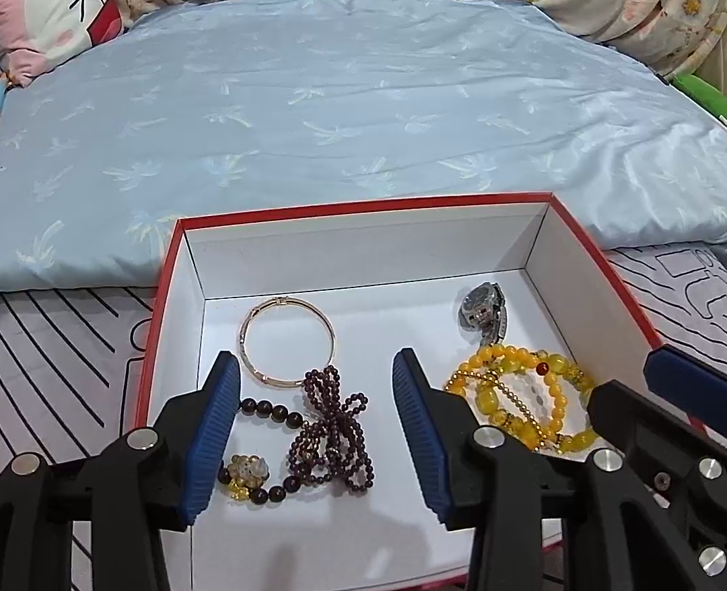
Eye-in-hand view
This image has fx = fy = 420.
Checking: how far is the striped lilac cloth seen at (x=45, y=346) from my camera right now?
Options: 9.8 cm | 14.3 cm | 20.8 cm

20.8 cm

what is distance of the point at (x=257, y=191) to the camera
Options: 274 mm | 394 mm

274 mm

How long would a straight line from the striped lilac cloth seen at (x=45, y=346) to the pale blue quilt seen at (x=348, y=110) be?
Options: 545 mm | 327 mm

327 mm

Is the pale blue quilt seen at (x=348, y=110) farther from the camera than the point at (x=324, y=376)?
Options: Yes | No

Yes

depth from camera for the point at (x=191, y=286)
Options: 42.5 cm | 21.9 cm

21.9 cm

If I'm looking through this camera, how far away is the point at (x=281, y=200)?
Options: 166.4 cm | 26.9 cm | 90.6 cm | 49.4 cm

26.9 cm

